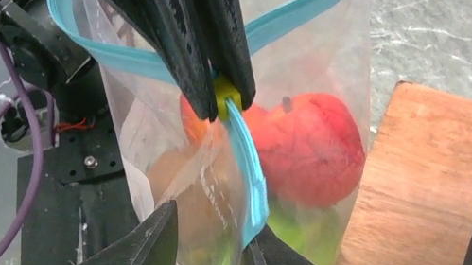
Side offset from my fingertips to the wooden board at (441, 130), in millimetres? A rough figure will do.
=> right: 206 millimetres
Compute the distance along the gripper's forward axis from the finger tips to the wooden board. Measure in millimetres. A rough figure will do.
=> 182 millimetres
